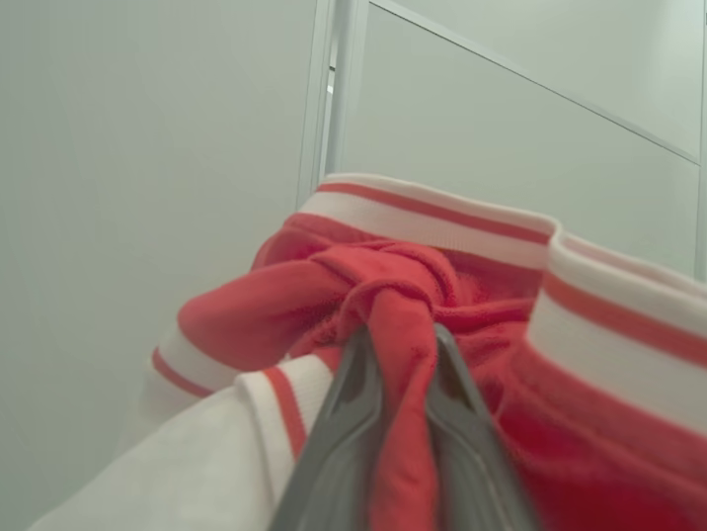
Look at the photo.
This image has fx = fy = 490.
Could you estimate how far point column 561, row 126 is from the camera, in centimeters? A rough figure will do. 89
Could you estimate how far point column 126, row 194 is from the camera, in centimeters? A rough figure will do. 56
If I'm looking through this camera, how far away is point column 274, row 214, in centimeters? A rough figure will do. 64
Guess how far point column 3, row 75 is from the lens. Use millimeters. 508
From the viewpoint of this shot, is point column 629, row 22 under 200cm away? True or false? True.
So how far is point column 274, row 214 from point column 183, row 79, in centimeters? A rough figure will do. 19
